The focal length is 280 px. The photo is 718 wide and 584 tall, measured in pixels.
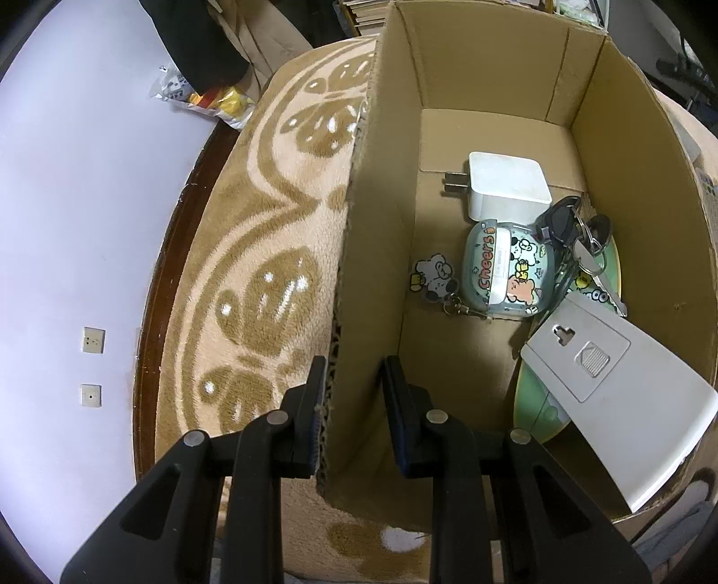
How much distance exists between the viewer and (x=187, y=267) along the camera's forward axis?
0.272 metres

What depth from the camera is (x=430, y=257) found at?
0.558 ft

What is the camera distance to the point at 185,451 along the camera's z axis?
0.185ft

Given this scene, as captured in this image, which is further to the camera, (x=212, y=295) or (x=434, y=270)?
(x=212, y=295)

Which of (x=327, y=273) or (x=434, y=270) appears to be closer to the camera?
(x=434, y=270)

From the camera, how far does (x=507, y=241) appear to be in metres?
0.134

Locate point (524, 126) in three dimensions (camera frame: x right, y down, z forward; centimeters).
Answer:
(13.5, -13.4, 16.0)

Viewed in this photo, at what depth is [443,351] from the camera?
159 millimetres

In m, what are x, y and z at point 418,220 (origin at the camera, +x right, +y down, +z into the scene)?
(0.041, -0.048, 0.177)

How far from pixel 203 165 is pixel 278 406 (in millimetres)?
1071

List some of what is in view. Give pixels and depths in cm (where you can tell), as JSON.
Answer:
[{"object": "white charger", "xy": [510, 187], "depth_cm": 12.1}, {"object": "cardboard box", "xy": [373, 252], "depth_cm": 9.9}, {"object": "cartoon-printed case", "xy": [505, 270], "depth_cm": 13.3}, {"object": "grey flat panel", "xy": [619, 395]}, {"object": "sheep charm", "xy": [434, 277], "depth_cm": 16.7}]

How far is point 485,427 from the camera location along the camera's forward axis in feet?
0.463

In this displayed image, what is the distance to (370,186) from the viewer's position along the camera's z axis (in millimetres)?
90

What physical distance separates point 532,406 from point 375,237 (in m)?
0.120

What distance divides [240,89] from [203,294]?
0.843 m

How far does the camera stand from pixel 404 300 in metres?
0.170

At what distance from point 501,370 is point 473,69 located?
7.93 inches

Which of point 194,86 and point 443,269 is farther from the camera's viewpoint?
point 194,86
